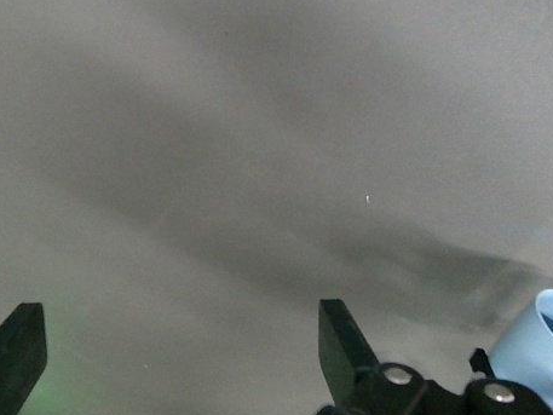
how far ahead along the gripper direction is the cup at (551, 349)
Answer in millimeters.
201 mm
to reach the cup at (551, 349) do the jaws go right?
Yes
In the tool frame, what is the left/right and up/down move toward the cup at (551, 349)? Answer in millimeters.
Right: 282 mm, then down: 113 mm
